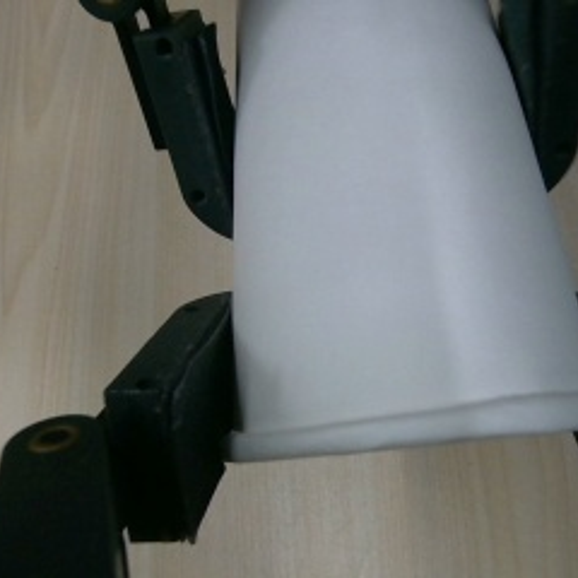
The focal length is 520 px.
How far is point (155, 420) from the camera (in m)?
0.063
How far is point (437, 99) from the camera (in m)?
0.077
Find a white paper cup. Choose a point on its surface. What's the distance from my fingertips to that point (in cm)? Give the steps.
Where the fingertips would meet: at (406, 319), depth ≈ 11.2 cm
White paper cup: at (413, 343), depth ≈ 6.5 cm
Ahead = object depth - fingertip depth = 6.5 - 11.2 = -4.7 cm
Right of the fingertips ≈ -0.4 cm
Down from the fingertips ≈ 0.0 cm
Distance = sqrt(ahead^2 + right^2 + down^2) = sqrt((-4.7)^2 + (-0.4)^2 + 0.0^2) = 4.7 cm
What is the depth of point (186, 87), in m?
0.090
